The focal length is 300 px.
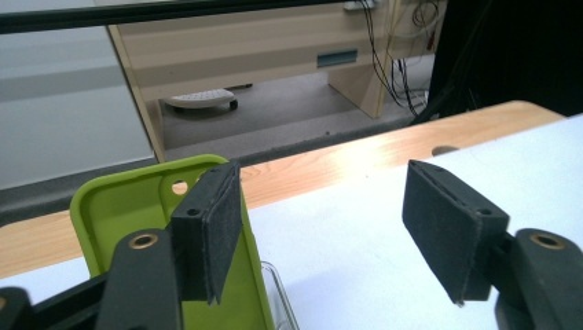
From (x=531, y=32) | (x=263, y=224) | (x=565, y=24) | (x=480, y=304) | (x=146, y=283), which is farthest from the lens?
(x=531, y=32)

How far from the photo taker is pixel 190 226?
0.068 m

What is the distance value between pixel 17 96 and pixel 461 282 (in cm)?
142.5

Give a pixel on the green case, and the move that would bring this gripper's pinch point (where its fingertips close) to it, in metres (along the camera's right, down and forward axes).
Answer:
(113, 209), offset (-0.096, 0.014, 0.029)

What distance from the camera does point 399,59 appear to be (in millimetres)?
1553

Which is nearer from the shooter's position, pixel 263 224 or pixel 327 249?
pixel 327 249

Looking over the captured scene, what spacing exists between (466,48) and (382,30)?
1.249 ft

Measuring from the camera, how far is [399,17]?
4.618ft

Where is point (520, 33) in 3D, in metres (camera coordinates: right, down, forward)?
(0.925, -0.530, 1.199)

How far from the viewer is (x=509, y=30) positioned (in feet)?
3.934

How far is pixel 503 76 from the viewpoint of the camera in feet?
4.342

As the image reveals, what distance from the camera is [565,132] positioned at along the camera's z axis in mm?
406

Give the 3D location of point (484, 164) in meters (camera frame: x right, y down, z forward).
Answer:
(0.232, 0.000, 0.357)

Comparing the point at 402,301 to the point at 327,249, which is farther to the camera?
the point at 327,249

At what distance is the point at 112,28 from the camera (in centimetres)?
103.7

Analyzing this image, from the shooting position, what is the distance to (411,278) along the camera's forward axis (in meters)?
0.243

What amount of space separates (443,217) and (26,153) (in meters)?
1.527

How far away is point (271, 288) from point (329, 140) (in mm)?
1360
